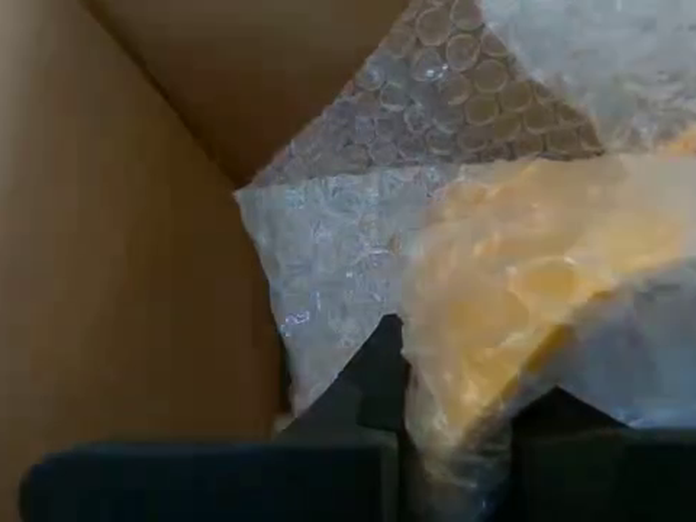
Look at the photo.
Tell me the distance from the viewpoint to the point at <206, 476>. Use centimetres. Digits only. 3.4
Work out which of the point at <466, 460> and the point at <389, 354> is closer to the camera. point at <466, 460>
Find the distance between the point at <522, 437> and the point at <206, 476>. Use centimetres. Digits only. 3.8
What's the range from the camera to the point at <522, 437> in centimetres? Digits only. 5.5
The point at <360, 370> from the point at <532, 393>, distance in centimetres? Digits only. 2.6
Please report the distance between the lens and the point at <335, 412>. Use centimetres. Digits only. 6.2
Checking: how far is the point at <360, 370> from my camera right now in centimetres? Digits only. 7.5
Give the depth of the point at <532, 393> relative to the camera. Use centimetres. Digits only. 6.6
